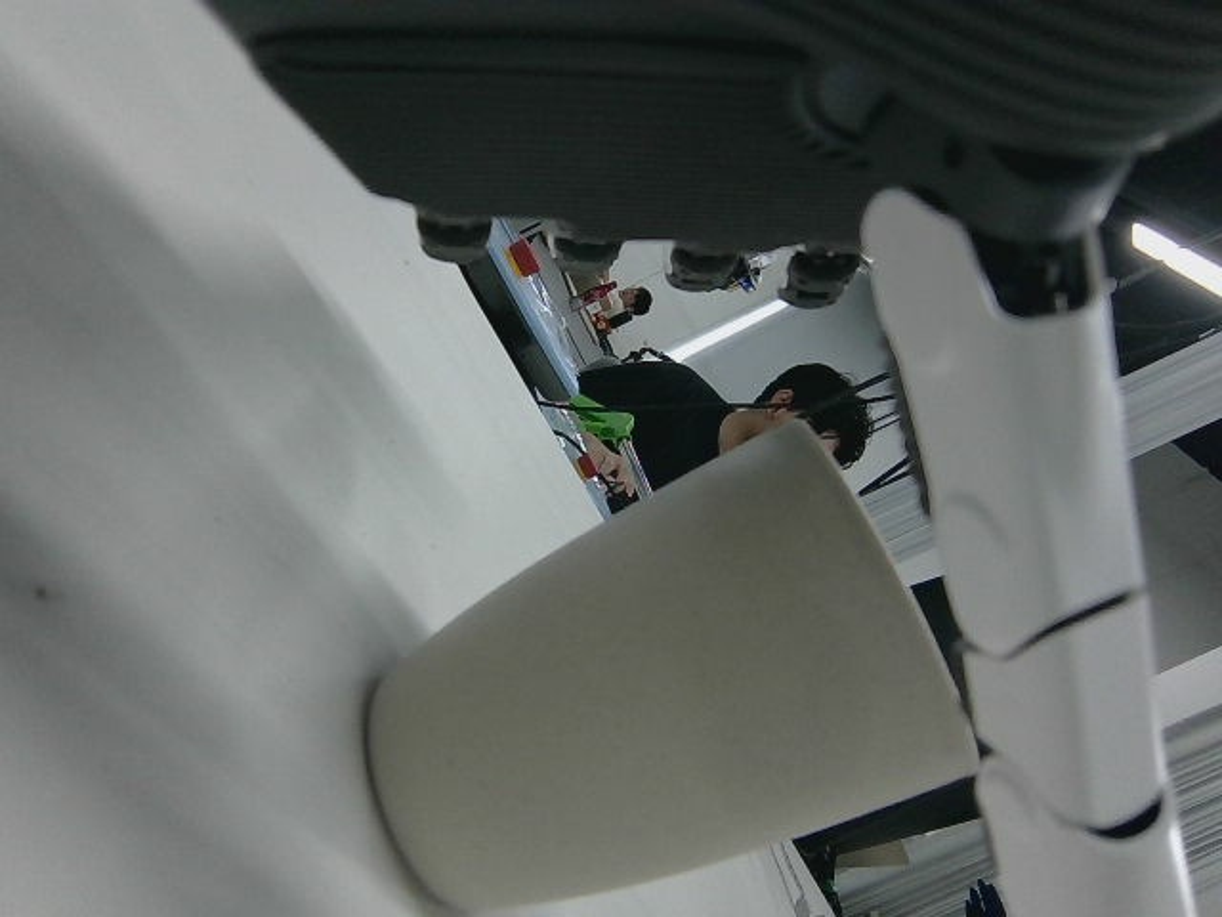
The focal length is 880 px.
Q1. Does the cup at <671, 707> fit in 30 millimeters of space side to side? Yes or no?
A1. no

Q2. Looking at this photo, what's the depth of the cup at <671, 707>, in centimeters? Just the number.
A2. 15

